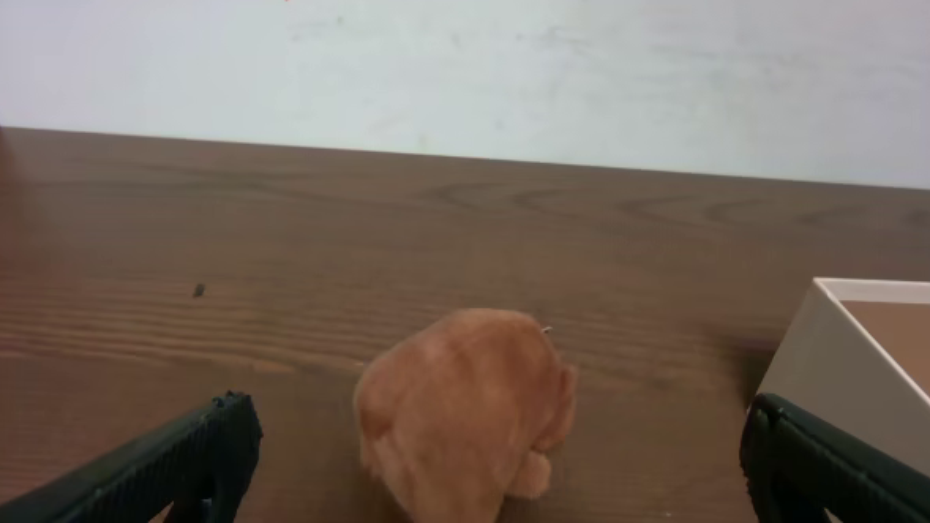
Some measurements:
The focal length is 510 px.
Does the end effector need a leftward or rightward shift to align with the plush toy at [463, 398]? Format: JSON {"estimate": "left"}
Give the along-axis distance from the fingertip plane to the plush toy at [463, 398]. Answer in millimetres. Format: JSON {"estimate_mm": 92}
